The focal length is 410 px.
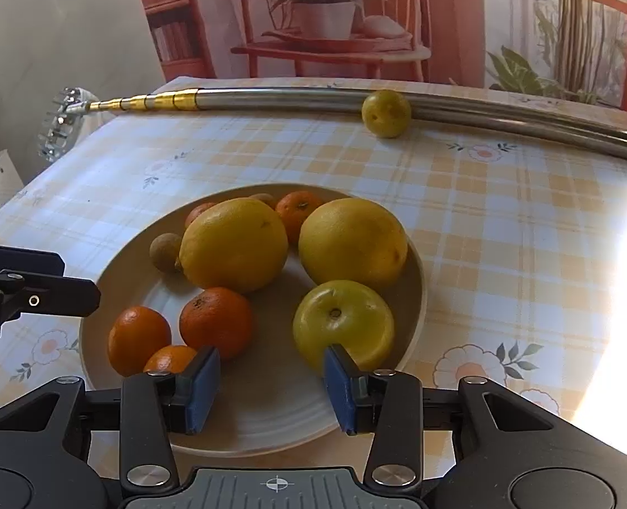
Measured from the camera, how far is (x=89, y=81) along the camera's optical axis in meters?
1.162

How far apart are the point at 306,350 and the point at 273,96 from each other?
1.169 ft

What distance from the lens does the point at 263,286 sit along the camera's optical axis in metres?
0.234

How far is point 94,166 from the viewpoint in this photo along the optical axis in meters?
0.442

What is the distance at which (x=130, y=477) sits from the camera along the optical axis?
54 millimetres

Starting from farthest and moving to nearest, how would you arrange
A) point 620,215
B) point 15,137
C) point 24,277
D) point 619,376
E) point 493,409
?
point 15,137
point 620,215
point 619,376
point 24,277
point 493,409

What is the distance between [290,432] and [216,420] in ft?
0.133

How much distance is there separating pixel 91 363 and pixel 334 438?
132 mm

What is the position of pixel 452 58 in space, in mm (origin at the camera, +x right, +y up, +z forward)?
(281, 383, 726)

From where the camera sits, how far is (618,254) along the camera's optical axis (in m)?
0.239

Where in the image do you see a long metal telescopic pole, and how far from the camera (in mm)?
(291,98), 448 mm

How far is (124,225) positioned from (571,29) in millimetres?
767

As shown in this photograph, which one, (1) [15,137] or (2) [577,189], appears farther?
(1) [15,137]

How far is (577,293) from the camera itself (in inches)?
8.80

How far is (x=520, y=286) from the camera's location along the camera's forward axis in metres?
0.236

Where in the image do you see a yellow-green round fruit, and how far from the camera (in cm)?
[343,324], 18.0 cm

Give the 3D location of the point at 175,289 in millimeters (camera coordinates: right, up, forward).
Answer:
(-90, -23, 261)

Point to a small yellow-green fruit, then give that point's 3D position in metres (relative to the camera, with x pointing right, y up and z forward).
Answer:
(386, 113), at (0.069, 0.129, 0.365)

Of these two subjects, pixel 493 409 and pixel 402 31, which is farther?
pixel 402 31

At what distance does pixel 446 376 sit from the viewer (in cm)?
20.0

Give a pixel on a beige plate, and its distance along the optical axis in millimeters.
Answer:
(268, 417), 188 millimeters
